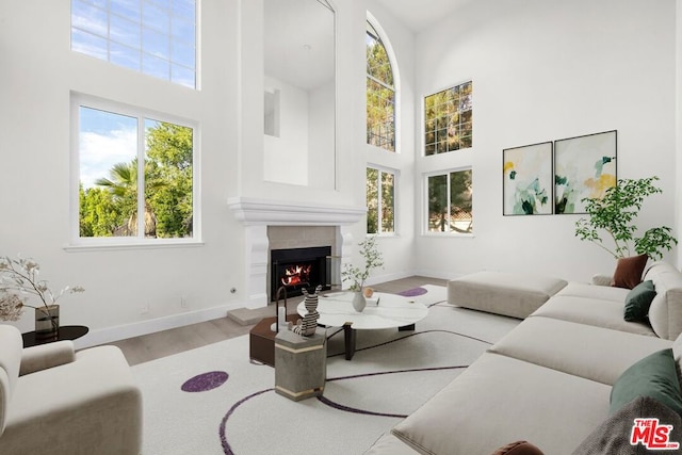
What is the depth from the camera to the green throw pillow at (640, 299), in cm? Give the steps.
Opposite edges: (647, 280), (634, 322)
Physical size parallel to the image plane ≈ 30.3 cm
Apparent size = √((647 - 634)² + (322 - 280)²) = 44 px
Focal length ≈ 320 px
Distance from the camera = focal length × physical size / apparent size = 320 × 30.3 / 44 = 220.4 cm
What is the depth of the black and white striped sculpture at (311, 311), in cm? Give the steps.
Opposite edges: (318, 285), (303, 335)
Physical size parallel to the image plane ≈ 33.3 cm
Apparent size = √((318 - 303)² + (335 - 285)²) = 52 px
Distance from the camera = focal length × physical size / apparent size = 320 × 33.3 / 52 = 204.9 cm
